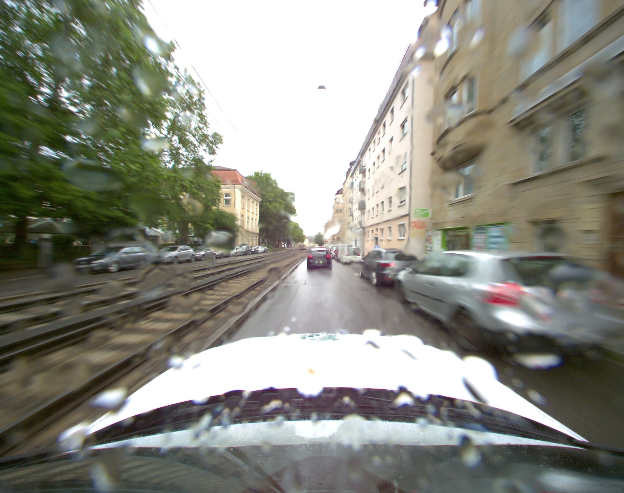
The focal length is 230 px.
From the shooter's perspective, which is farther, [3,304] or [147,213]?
[147,213]

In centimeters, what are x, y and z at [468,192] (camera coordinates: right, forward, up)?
(706, 1084, 240)

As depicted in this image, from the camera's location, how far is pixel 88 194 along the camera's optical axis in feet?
38.0

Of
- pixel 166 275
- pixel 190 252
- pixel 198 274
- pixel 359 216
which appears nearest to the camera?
pixel 166 275

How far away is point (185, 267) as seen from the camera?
1631cm

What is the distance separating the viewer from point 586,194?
19.1ft

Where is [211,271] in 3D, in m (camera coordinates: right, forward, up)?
(-6.32, 14.02, -1.57)

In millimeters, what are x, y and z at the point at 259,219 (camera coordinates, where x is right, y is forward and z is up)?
(-17534, 72526, 7710)

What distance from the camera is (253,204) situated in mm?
58937

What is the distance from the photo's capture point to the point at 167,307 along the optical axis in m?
5.93

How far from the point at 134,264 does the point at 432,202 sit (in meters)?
18.6

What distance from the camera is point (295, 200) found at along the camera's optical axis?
255ft

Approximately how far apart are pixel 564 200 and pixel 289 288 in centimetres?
838

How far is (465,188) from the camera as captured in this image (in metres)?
11.1

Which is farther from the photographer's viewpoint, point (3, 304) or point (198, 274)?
point (198, 274)

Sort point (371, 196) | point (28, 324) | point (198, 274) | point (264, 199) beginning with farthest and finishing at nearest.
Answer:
point (264, 199) > point (371, 196) > point (198, 274) > point (28, 324)

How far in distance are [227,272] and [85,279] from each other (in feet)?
19.7

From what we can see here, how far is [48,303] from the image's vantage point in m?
5.90

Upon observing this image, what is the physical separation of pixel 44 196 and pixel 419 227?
2104 centimetres

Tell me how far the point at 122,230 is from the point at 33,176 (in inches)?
237

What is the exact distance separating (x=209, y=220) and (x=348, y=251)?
20.3 meters

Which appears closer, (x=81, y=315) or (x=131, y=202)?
(x=81, y=315)

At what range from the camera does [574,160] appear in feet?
19.5
